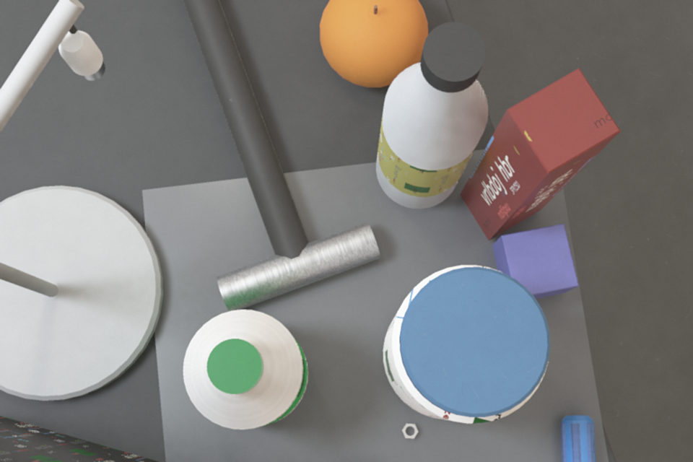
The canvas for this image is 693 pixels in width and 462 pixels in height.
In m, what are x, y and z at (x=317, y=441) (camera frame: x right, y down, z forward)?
(-0.019, 0.143, 0.653)

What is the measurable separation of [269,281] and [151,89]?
0.172m

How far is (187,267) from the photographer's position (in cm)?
67.4

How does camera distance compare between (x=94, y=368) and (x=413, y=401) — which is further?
(x=94, y=368)

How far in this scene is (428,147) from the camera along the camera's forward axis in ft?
1.757

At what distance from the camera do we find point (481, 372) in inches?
20.04

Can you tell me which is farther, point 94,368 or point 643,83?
point 643,83

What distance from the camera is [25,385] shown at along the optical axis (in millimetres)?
645

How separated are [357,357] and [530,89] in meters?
1.046

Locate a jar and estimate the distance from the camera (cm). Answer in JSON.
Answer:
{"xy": [467, 346], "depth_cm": 51.2}

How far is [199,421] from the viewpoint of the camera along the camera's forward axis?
0.655 metres

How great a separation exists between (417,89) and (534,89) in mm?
1157

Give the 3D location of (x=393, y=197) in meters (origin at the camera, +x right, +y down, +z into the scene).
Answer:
(0.033, -0.024, 0.674)

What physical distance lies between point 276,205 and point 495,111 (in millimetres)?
1009

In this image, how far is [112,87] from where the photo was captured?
69.8cm

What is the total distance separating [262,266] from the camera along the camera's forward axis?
0.649 meters

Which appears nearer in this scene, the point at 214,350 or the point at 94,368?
the point at 214,350

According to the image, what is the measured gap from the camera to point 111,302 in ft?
2.150

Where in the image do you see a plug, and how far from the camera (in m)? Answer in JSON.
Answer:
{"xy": [82, 55], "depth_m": 0.433}
